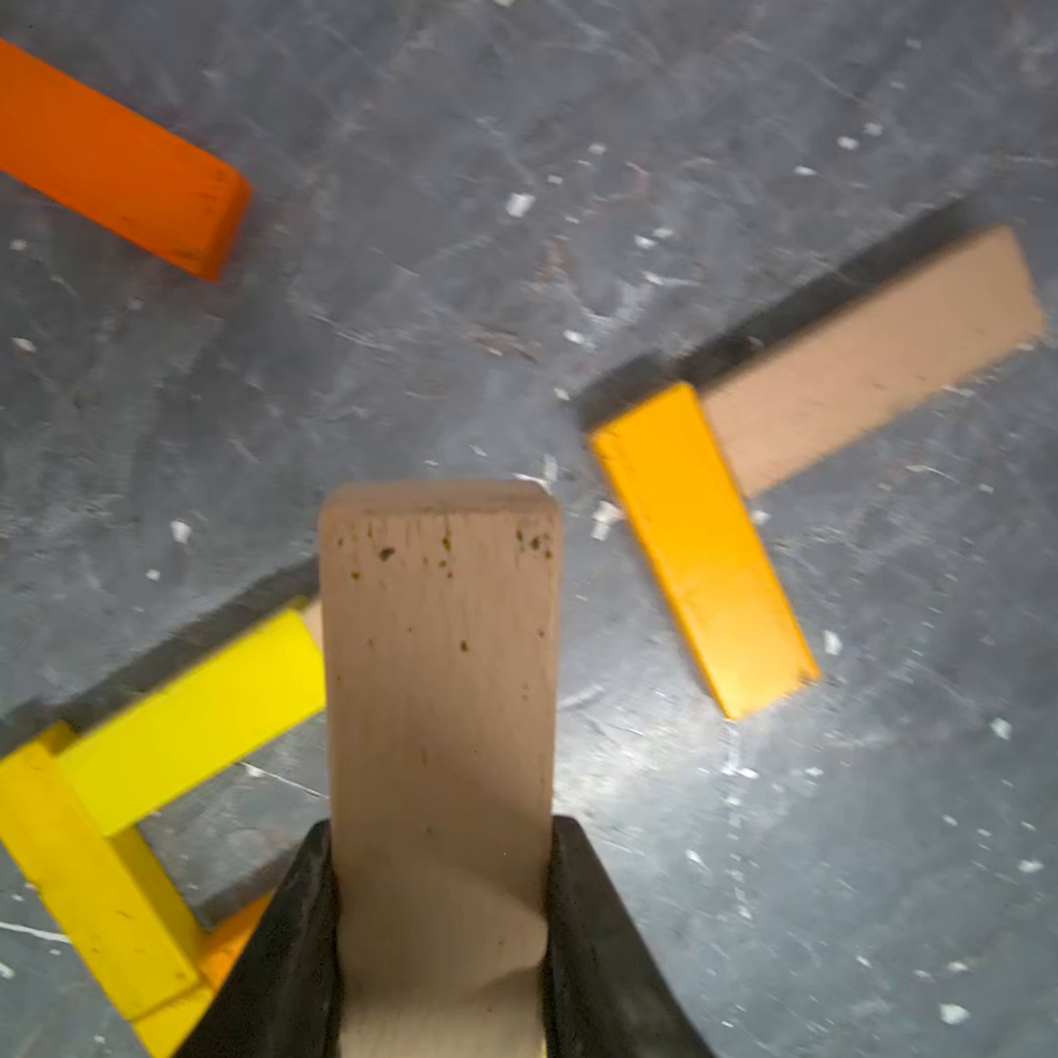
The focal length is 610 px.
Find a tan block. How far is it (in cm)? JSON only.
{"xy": [440, 677], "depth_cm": 7.3}
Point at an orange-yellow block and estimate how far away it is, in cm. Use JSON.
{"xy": [703, 549], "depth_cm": 16.9}
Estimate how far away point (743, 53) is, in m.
0.163
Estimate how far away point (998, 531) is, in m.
0.181
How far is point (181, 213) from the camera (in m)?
0.160
